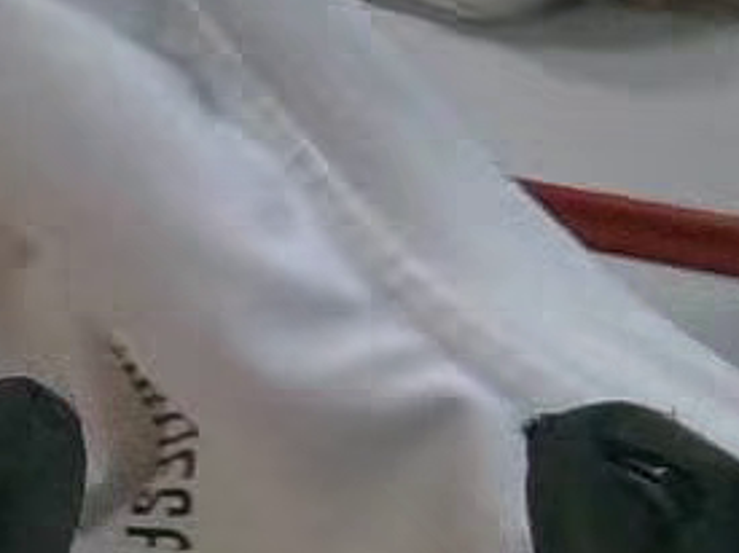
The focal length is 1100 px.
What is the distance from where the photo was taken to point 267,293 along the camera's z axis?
0.123 m

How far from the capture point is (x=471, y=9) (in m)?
0.401

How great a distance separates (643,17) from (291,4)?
0.894ft

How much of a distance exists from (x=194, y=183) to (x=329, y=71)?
20 millimetres

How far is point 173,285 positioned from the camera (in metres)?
0.125

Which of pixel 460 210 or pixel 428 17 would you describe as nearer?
pixel 460 210

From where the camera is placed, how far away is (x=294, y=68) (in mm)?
128

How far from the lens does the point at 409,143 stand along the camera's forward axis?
12.8cm

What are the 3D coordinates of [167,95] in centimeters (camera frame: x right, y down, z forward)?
(-2.3, -2.1, 12.6)

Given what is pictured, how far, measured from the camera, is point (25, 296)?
15.4 centimetres

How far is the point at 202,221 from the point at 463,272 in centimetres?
3.0

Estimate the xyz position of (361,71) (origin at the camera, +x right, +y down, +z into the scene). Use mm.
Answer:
(-1, -23, 128)

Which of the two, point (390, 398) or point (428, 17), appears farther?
point (428, 17)

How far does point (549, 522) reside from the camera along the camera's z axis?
96 millimetres

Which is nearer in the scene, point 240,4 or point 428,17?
point 240,4

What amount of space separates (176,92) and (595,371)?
0.057 metres

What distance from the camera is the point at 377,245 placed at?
12.6cm

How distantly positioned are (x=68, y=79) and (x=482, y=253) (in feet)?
0.171

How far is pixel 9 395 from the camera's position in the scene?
91 mm

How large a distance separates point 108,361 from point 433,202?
0.169 ft

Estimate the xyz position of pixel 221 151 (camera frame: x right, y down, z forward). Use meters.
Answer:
(-0.017, -0.014, 0.126)
